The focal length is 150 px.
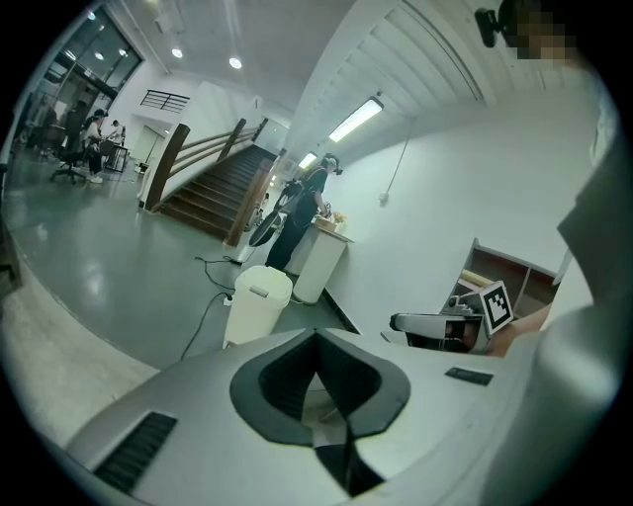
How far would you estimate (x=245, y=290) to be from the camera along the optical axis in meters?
0.50

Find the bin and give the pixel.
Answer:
(255, 305)

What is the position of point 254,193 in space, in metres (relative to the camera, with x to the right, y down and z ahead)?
(-0.864, -0.832, 1.901)

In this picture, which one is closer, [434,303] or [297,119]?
[434,303]

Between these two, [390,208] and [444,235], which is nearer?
[444,235]

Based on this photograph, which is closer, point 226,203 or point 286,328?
point 286,328

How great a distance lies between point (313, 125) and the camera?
2.45 meters

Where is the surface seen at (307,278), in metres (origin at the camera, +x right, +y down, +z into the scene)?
(-0.100, 0.254, 1.486)

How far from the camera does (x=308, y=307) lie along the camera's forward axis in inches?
57.28

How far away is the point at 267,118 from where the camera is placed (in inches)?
195.94

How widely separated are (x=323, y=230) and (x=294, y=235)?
34.6 cm

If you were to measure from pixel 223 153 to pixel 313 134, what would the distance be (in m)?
2.44

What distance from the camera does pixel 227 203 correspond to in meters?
2.49

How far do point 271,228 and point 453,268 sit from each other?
1494 millimetres

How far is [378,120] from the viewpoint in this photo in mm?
1907

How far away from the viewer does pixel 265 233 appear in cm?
139.6

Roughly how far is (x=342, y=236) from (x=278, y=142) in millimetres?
6610

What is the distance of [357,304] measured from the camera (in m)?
1.37
